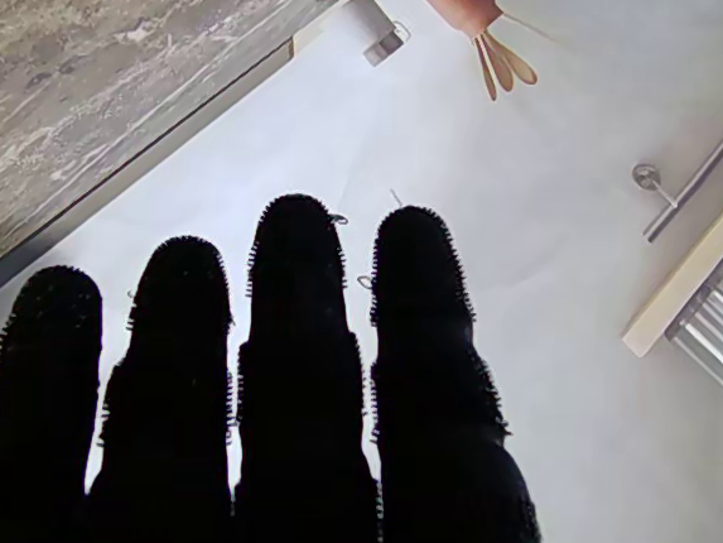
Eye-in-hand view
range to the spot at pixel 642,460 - 69.0 cm
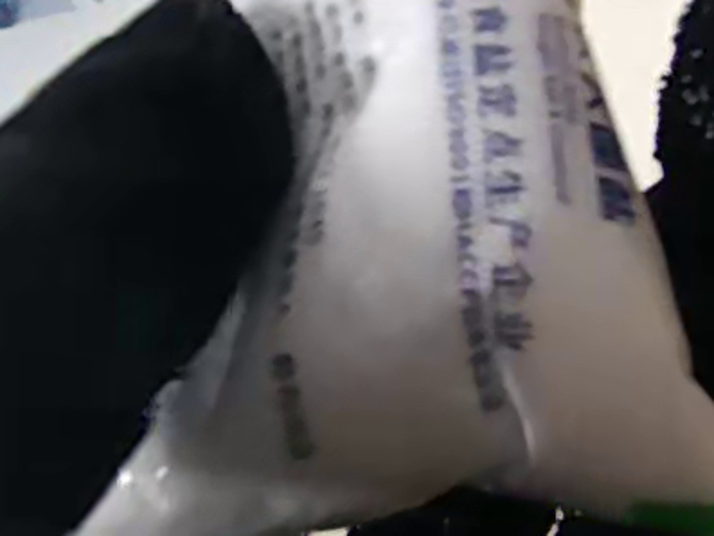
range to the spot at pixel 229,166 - 8.6 cm
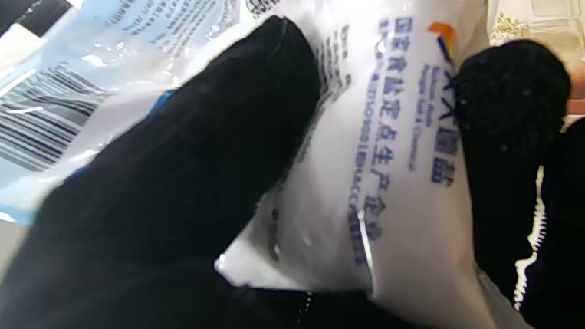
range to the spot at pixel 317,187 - 8.2 cm
